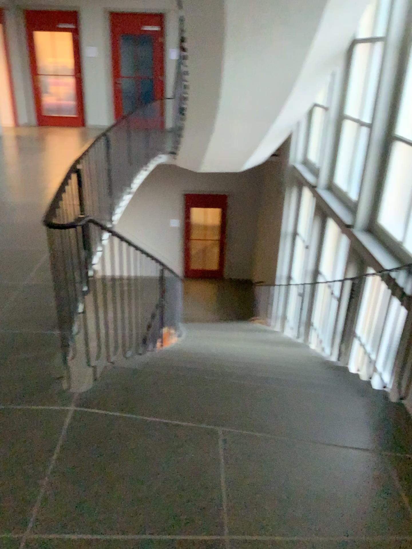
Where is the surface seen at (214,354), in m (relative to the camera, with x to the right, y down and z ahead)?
(0.07, 0.67, 3.61)

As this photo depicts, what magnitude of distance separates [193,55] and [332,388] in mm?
3546

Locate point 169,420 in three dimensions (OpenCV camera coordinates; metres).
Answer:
(-0.17, 0.73, 2.19)

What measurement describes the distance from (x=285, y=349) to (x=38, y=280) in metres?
2.29

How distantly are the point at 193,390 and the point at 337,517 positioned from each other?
3.03ft

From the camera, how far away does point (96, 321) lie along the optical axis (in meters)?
2.82

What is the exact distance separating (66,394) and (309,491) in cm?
125

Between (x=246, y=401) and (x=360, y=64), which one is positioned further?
(x=360, y=64)

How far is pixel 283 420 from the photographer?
222cm

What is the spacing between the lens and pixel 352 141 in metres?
4.83

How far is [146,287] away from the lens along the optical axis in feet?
10.7

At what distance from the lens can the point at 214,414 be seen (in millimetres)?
2242

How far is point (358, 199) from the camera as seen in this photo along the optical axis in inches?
183

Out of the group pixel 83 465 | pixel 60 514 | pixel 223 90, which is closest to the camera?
pixel 60 514

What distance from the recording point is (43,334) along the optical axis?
2.84 metres

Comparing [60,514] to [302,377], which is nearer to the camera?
[60,514]

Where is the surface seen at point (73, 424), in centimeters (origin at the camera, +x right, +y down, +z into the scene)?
(-62, 73, 215)

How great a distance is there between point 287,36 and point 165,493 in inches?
147

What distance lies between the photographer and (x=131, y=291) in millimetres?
3020

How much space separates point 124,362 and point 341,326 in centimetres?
262

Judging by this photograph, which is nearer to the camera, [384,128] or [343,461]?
[343,461]

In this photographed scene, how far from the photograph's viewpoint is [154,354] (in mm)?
3137

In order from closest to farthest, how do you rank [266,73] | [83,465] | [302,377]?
[83,465] < [302,377] < [266,73]
